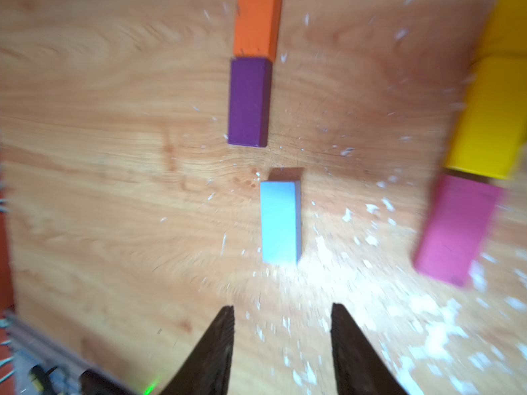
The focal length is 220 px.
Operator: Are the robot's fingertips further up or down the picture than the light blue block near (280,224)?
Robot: Down.
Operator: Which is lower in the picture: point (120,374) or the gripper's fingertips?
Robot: Point (120,374).
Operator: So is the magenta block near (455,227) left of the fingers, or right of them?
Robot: Right.
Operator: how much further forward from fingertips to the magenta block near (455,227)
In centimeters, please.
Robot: 4.9 centimeters.
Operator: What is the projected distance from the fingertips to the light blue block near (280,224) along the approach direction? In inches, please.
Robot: 3.2 inches.
